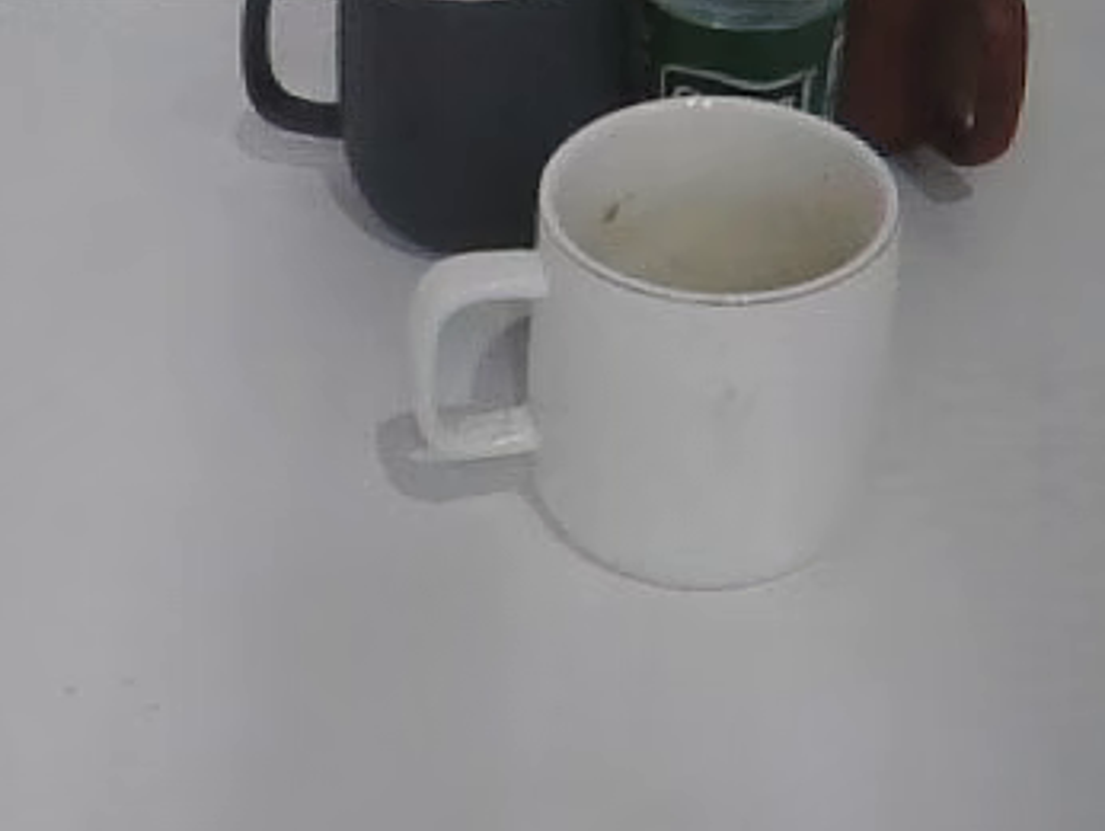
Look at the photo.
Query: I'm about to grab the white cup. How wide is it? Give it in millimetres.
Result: 111 mm.
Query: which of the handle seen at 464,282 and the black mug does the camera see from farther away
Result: The black mug.
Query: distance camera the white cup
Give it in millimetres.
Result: 355 mm.
